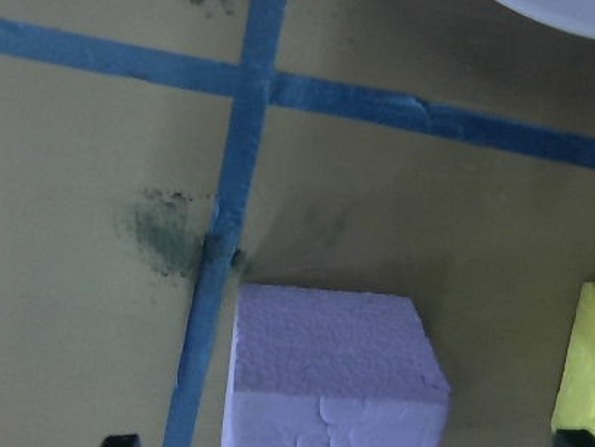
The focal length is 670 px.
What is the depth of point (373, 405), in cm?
17.2
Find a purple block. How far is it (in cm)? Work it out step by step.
Location: (335, 411)
Edges: (225, 417), (440, 435)
Size in pixels = sqrt((440 - 225)**2 + (435 - 417)**2) = 216 px
Physical size ~ 5.6 cm
Depth = focal length * physical size / size in pixels = 670 * 5.6 / 216 = 17.4 cm
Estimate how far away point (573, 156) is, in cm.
21.1
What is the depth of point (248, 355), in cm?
18.3
